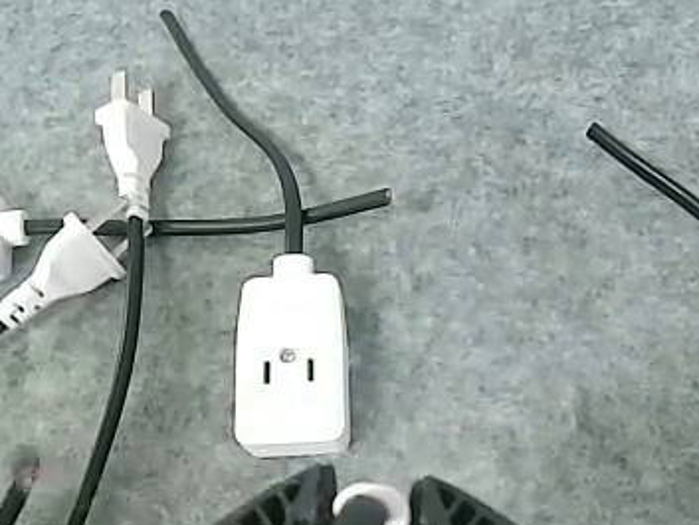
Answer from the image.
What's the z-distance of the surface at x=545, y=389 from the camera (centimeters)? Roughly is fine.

about 25 cm

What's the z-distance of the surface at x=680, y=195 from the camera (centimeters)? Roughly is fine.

about 26 cm

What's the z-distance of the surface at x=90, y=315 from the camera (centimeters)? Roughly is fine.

about 29 cm

